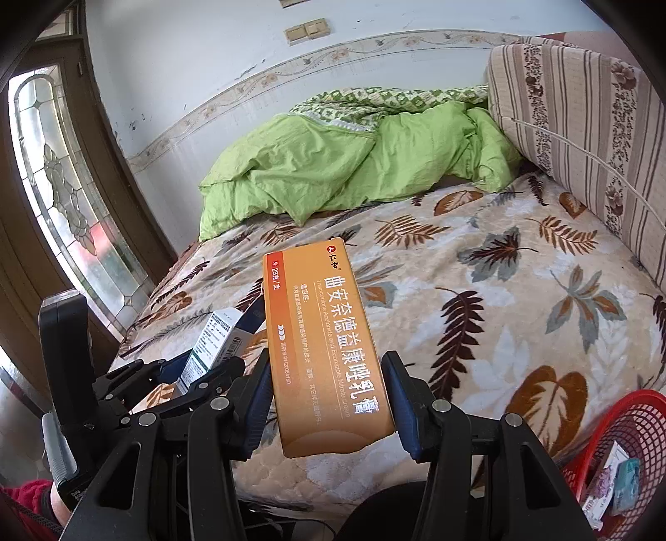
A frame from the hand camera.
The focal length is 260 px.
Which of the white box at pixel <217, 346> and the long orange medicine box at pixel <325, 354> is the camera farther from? The white box.
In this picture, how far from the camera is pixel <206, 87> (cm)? 75.6 centimetres.
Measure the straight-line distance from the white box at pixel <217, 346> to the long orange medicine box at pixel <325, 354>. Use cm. 11.0 centimetres.
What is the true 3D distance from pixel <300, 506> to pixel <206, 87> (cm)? 133.5 centimetres.
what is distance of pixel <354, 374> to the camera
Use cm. 9.9 centimetres.
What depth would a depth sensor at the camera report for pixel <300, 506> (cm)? 20.5 centimetres.
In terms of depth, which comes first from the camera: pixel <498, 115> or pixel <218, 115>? Pixel <498, 115>.
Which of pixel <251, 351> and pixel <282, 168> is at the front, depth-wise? Pixel <251, 351>.
